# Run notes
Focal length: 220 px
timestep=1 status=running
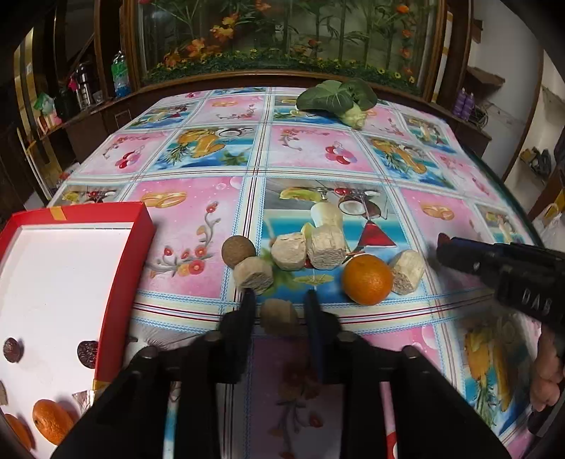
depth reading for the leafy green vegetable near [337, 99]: 30 cm.
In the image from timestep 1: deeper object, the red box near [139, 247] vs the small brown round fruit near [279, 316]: The red box.
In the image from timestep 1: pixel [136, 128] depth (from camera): 30 cm.
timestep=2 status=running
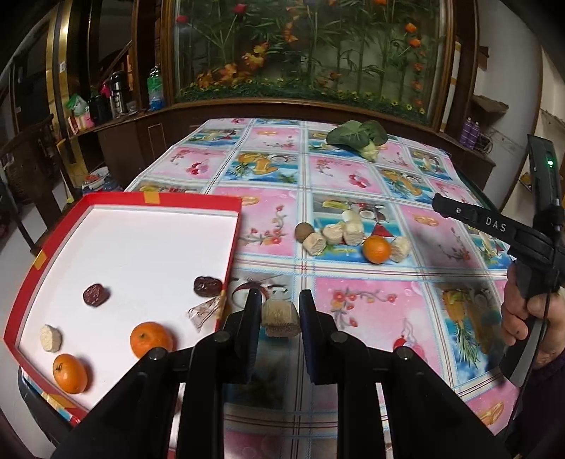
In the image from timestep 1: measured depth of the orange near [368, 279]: 11 cm.
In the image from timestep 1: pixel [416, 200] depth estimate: 20 cm.
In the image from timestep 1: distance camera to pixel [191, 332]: 11 cm.
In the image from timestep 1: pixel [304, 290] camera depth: 13 cm.
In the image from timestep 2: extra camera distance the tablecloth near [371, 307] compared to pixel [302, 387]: 5 cm.
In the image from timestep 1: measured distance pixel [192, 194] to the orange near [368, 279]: 16 cm.
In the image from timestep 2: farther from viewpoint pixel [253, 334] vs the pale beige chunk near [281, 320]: The pale beige chunk near [281, 320].
